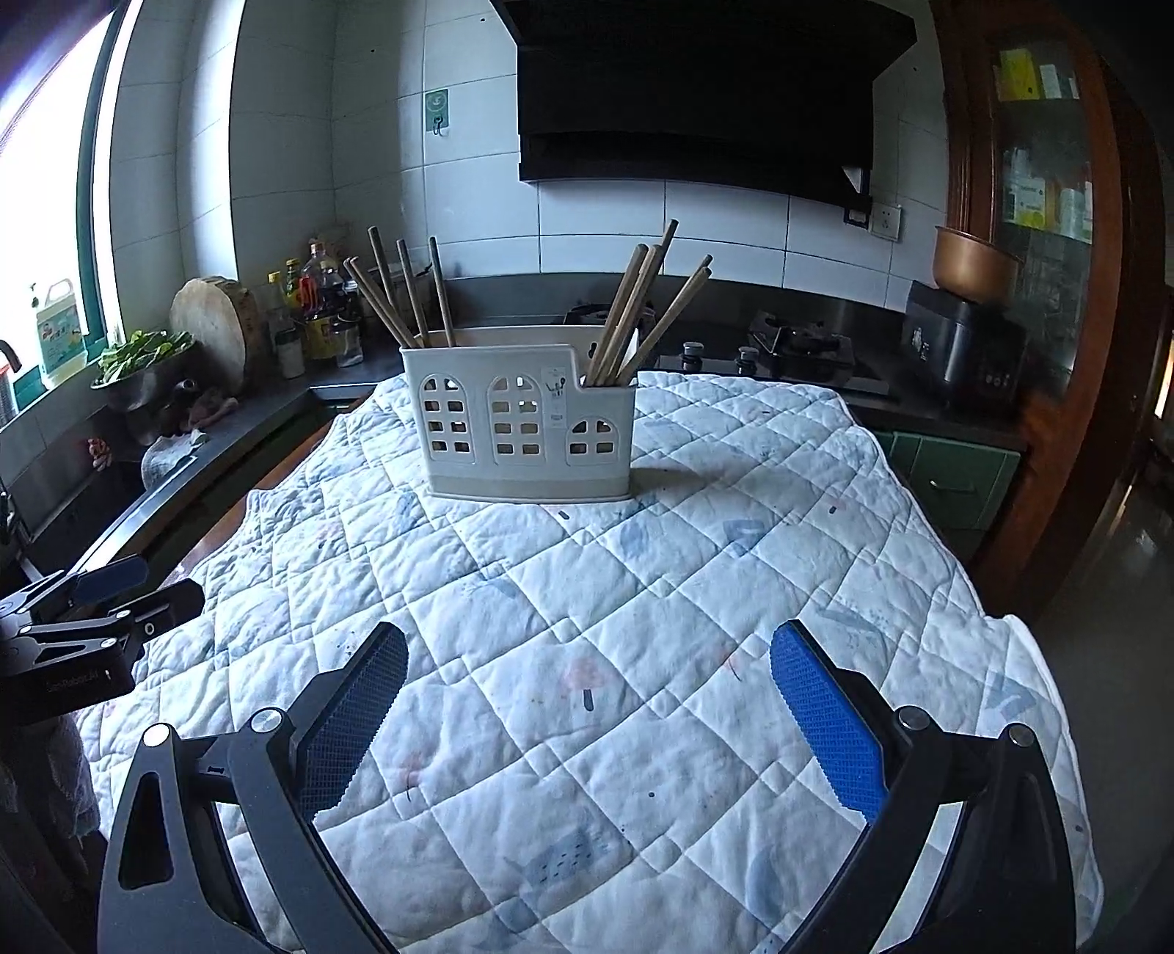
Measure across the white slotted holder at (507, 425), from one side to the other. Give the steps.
True span ≈ 15.7 cm
Edge pixels: (518, 326), (521, 501)
Apparent span = sqrt((521 - 518)^2 + (501 - 326)^2) = 175 px
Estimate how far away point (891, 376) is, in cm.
81.3
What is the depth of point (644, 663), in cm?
26.3
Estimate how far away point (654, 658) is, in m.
0.27
